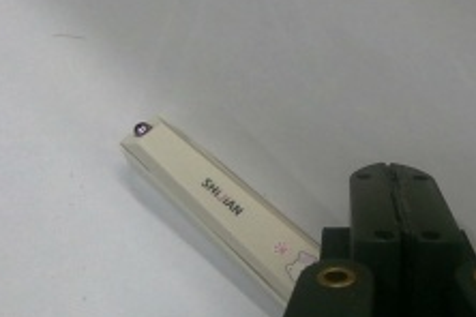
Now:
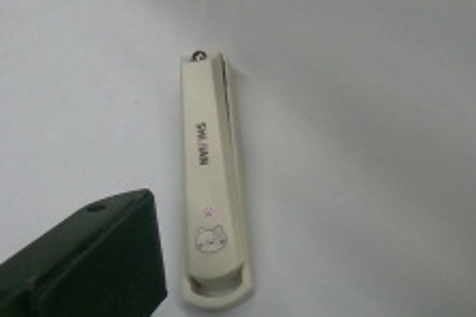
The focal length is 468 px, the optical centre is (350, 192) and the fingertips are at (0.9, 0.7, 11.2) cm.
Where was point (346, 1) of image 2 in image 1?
[310, 55]
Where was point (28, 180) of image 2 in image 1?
out of view
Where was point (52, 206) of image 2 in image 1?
out of view
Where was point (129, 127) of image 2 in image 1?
[63, 205]
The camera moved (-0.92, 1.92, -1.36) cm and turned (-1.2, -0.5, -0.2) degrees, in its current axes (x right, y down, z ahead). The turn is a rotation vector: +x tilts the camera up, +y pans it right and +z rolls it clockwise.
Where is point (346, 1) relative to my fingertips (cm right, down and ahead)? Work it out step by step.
Match in image 1: (310, 55)
Lens distortion: small
With the camera's turn undone = (310, 55) rotated by (1.2, 0.5, 0.2) degrees = (314, 44)
Disparity in y = 44 - 1 = 43 px
Pixels from centre = 44 - 192 = -148 px
Depth = (focal length · move down - pixels from centre · move ahead) / disparity = (468 · 1.92 - (-148) · (-1.36)) / 43 = (898.56 - 201.28) / 43 = 697.28 / 43 = 16.2 cm
Right of the camera = (x - centre x) · depth / focal length = (346 - 350) · 16.2 / 468 = -0.1 cm
Down from the camera = (y - centre y) · depth / focal length = (1 - 192) · 16.2 / 468 = -6.6 cm
From the fingertips = (right, down, depth) - fingertips = (-0.1, -6.6, 16.2) - (0.9, 0.7, 11.2) = (-1.0, -7.3, 5.0) cm
Is that point where the fingertips would close? no
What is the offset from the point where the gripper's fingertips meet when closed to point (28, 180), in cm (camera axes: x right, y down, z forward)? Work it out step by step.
Match in image 1: out of view, so can't triangulate
Depth by eye ≈ 12.3 cm
Right of the camera = (x - centre x) · depth / focal length = (28 - 350) · 12.3 / 468 = -8.5 cm
Down from the camera = (y - centre y) · depth / focal length = (180 - 192) · 12.3 / 468 = -0.3 cm
From the fingertips = (right, down, depth) - fingertips = (-8.5, -0.3, 12.3) - (0.9, 0.7, 11.2) = (-9.4, -1.0, 1.1) cm
Is that point where the fingertips would close? no
